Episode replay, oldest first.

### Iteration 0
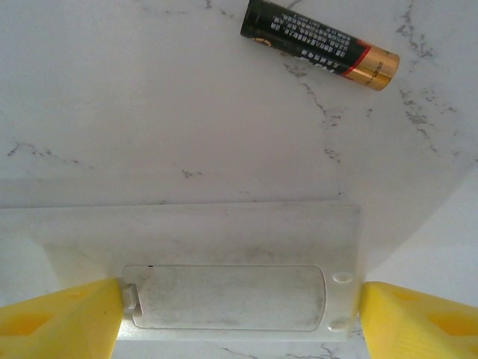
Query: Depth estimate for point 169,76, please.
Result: ~89 millimeters
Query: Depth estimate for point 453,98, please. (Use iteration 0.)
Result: ~89 millimeters

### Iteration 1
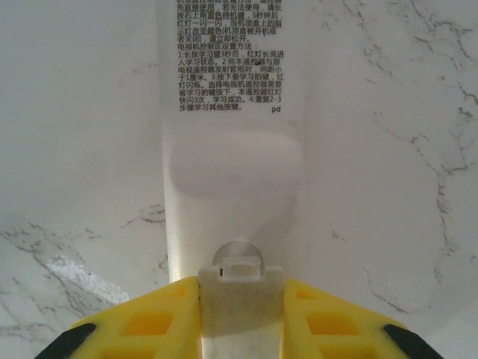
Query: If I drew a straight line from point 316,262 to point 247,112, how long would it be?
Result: ~67 millimeters
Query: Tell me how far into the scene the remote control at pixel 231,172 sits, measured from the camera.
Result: ~108 millimeters
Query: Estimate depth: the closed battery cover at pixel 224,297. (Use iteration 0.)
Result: ~89 millimeters
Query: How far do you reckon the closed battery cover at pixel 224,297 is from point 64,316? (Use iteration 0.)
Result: ~42 millimeters
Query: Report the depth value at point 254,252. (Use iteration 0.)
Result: ~86 millimeters
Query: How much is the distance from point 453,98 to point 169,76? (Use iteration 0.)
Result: ~87 millimeters
